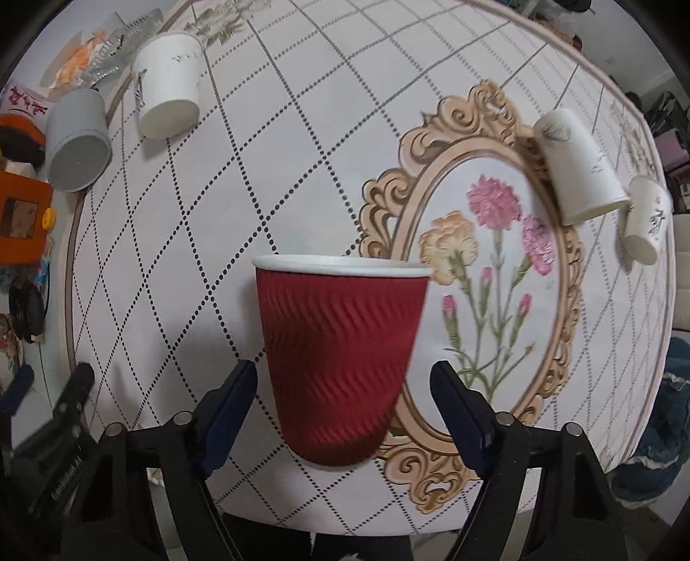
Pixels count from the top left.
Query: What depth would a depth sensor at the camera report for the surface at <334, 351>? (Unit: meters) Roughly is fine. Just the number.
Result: 0.10
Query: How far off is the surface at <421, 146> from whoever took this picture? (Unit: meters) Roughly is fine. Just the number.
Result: 0.17
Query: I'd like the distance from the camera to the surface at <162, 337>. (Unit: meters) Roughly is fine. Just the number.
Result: 0.17
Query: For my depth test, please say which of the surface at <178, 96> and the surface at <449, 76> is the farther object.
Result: surface at <449, 76>
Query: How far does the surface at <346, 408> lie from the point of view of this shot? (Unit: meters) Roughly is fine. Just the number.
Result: 0.10
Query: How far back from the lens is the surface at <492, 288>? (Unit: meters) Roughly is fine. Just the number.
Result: 0.17
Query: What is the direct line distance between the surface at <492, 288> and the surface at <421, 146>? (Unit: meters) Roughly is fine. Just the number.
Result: 0.11
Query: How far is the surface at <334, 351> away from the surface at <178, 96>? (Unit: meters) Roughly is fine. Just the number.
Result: 0.20
